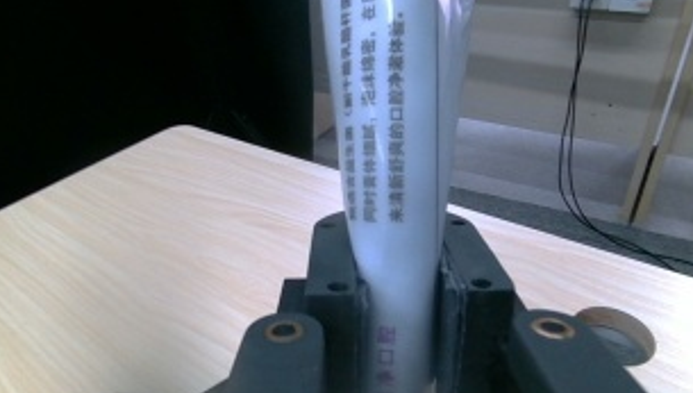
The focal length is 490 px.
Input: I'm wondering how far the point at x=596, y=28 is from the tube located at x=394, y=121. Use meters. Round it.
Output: 1.38 m.
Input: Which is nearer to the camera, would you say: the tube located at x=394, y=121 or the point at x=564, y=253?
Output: The tube located at x=394, y=121.
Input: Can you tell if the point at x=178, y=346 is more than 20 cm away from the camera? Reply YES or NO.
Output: YES.
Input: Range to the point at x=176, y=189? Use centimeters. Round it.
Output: 52 cm.
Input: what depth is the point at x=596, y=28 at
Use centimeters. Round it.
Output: 124 cm.
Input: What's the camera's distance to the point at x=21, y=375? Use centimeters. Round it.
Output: 32 cm.
